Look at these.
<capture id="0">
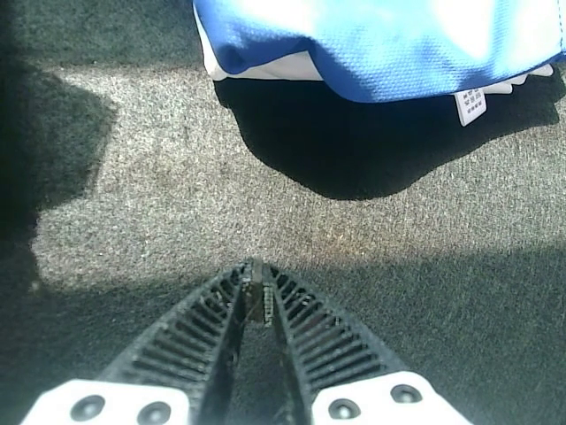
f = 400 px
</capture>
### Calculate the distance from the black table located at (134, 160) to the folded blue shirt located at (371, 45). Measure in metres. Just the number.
0.099

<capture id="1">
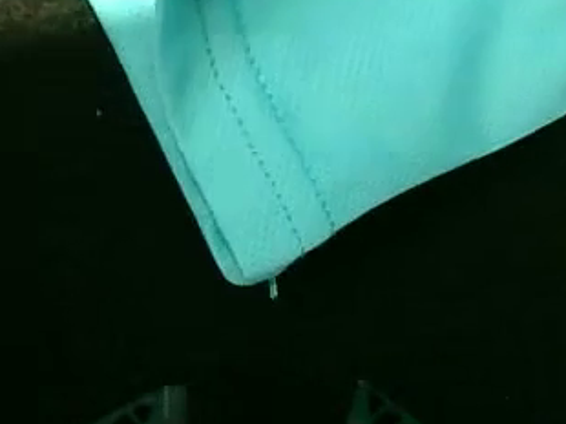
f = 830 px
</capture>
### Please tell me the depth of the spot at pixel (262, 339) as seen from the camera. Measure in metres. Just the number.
0.195

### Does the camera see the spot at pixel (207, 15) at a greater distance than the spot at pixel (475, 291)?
no

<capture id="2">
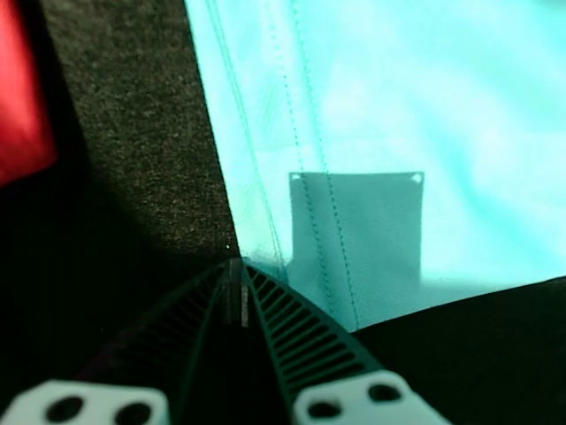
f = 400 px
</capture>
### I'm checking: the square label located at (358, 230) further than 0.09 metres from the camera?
yes

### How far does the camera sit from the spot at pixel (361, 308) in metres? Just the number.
0.144

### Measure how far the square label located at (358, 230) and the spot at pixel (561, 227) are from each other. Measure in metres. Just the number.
0.069

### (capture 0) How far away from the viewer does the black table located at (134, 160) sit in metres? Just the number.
0.161

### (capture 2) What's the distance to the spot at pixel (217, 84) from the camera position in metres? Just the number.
0.128

